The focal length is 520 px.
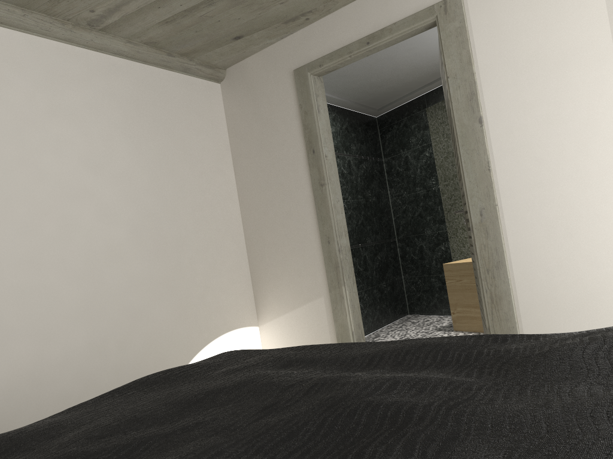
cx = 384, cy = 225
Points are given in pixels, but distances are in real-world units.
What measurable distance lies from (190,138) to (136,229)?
0.94m

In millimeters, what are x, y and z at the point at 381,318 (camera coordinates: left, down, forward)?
(50, 1170, 6552)

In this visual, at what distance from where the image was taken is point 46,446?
1.12 m

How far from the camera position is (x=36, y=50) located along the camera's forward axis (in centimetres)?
322

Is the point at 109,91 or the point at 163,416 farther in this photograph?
the point at 109,91

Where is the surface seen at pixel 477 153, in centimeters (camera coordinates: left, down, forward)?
(-57, -44, 320)

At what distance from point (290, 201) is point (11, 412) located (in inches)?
87.9

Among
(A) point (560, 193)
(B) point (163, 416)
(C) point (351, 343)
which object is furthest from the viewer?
(A) point (560, 193)

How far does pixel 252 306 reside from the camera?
4553mm

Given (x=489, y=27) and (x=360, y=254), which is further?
(x=360, y=254)

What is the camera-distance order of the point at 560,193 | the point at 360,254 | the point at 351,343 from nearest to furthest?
the point at 351,343, the point at 560,193, the point at 360,254

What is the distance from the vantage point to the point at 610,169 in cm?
287

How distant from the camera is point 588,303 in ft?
9.69

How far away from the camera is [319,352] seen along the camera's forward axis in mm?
1643

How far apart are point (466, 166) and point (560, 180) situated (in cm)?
57

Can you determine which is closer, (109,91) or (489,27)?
(489,27)

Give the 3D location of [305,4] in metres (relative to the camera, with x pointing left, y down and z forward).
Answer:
(0.55, -1.53, 3.61)

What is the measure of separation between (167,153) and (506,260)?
265cm

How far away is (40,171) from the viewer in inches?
123

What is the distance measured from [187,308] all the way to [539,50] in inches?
119

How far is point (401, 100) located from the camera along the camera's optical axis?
6632 mm

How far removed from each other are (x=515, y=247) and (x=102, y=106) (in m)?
2.90

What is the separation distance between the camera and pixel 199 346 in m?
3.97
